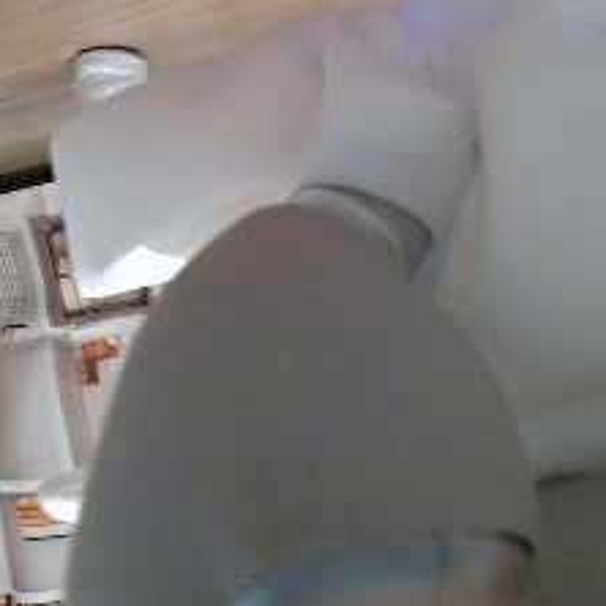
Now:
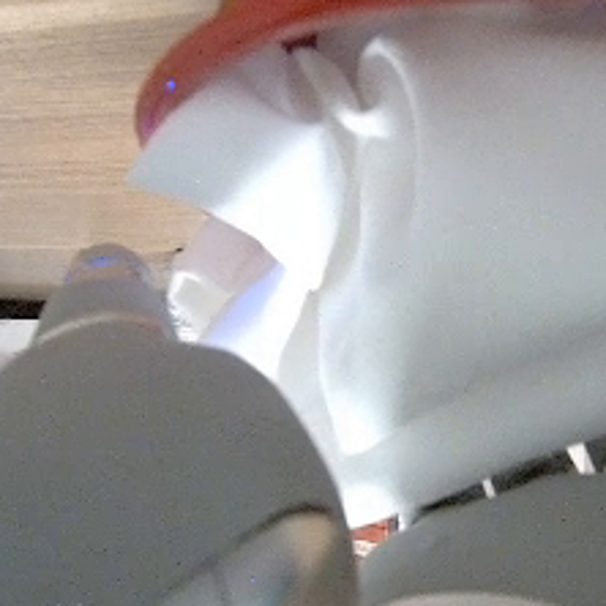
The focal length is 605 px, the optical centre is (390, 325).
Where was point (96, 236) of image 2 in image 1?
out of view
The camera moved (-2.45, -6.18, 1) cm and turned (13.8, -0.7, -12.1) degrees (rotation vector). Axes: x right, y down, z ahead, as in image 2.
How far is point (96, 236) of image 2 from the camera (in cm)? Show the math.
Match in image 1: out of view, so can't triangulate
Depth by eye ≈ 45.9 cm
